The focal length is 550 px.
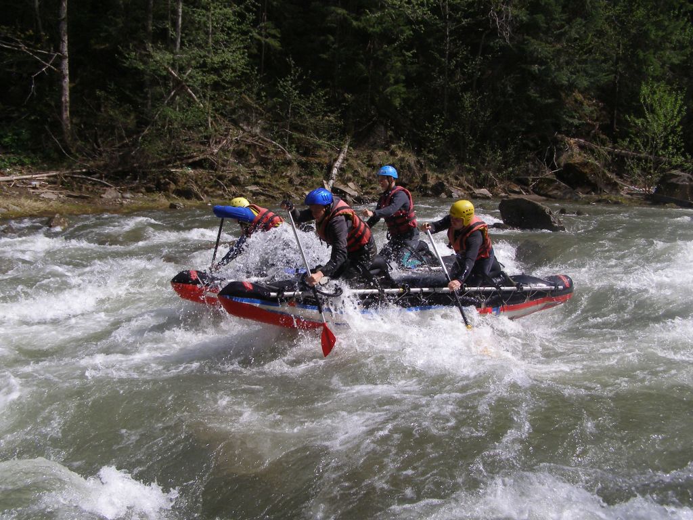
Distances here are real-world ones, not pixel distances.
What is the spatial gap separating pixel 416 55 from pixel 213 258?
64.6 ft

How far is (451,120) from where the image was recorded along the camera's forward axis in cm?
2364

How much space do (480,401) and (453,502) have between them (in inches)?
51.8

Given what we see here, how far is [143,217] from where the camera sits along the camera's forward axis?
13461 millimetres

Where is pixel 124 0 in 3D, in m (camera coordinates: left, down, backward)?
(7.25, -8.46, -17.83)

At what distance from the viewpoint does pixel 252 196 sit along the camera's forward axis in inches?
674

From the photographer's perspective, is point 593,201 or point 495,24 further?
point 495,24

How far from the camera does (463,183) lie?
68.8 ft

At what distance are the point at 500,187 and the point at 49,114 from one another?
52.0 ft

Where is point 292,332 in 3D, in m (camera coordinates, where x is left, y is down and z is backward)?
(0.64, 0.85, -6.41)

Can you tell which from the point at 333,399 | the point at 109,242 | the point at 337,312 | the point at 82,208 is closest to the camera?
the point at 333,399

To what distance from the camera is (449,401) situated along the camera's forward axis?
474 centimetres

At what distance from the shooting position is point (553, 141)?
22766 mm

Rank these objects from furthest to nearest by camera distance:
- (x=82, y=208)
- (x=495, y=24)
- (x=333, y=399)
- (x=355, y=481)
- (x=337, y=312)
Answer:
(x=495, y=24), (x=82, y=208), (x=337, y=312), (x=333, y=399), (x=355, y=481)

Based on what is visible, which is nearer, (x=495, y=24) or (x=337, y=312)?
(x=337, y=312)

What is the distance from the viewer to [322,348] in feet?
18.9

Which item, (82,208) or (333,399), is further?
(82,208)

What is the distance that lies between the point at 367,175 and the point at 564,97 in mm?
9215

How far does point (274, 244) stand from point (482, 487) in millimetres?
4591

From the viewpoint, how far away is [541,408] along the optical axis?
4566 mm

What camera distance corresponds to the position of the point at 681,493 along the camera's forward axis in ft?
11.6

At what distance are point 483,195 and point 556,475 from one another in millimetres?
16294

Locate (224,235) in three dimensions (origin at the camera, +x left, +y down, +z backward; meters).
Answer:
(2.70, -0.53, -12.09)
